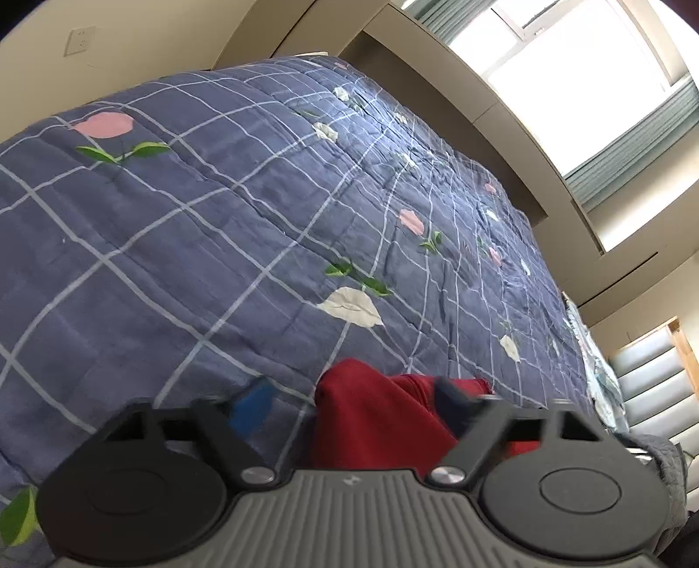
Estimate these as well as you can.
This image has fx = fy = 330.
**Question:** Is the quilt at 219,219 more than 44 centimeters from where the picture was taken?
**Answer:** no

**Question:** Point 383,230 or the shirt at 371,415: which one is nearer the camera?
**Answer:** shirt at 371,415

